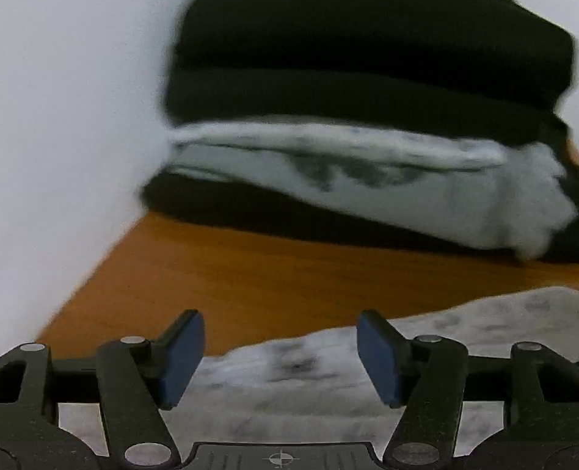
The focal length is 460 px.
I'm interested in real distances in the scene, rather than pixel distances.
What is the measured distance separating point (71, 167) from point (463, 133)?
291mm

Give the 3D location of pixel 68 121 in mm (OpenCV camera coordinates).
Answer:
(-146, -73, 268)

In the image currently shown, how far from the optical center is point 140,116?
350mm

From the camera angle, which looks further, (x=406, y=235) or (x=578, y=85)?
(x=578, y=85)

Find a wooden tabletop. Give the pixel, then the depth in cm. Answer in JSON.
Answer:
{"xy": [272, 273], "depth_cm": 31.4}

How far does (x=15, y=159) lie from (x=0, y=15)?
0.085 m

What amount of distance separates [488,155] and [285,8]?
0.192 m

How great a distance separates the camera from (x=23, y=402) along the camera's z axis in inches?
2.76

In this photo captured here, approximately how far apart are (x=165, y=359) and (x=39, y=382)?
3.1 cm

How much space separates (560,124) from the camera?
0.456 metres

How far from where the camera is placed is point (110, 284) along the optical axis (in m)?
0.305

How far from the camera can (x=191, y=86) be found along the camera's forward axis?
0.357 m

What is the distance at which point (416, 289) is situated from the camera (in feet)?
0.971

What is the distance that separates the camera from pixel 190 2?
0.326 meters

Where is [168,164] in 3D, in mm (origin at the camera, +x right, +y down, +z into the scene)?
(-106, -61, 384)

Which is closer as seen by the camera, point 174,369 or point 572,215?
point 174,369

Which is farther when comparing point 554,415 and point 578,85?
point 578,85

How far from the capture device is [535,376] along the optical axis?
80mm
